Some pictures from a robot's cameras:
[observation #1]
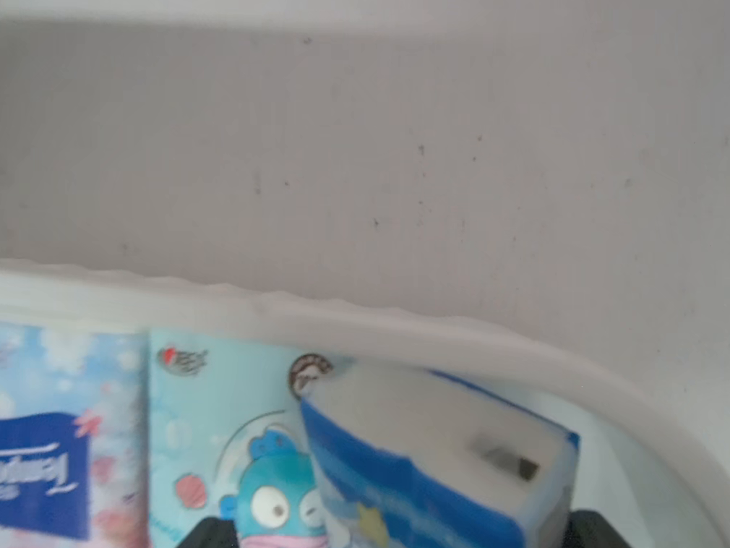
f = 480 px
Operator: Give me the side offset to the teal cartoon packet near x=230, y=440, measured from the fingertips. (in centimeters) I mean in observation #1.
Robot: Left: 3.2 cm.
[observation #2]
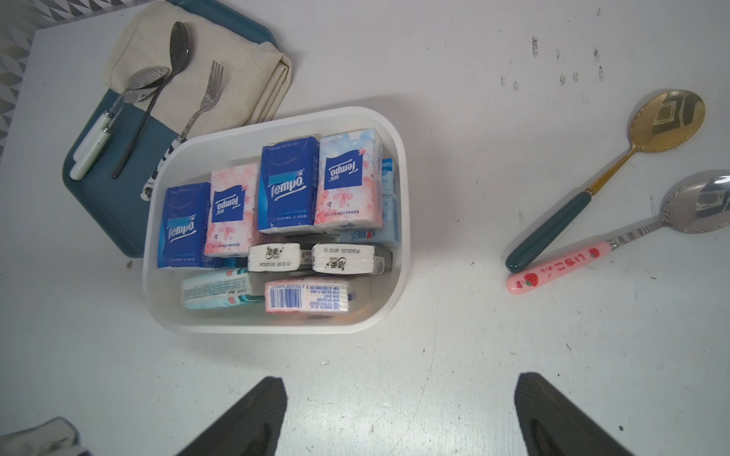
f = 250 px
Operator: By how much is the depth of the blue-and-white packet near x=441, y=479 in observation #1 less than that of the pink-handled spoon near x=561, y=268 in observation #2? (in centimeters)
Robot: 13.6 cm.
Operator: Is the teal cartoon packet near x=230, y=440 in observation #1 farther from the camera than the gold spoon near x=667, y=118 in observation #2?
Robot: No.
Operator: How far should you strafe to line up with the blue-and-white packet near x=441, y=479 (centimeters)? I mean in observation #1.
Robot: Right: 0.8 cm.
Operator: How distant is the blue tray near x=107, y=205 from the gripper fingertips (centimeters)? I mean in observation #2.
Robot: 44.8 cm.
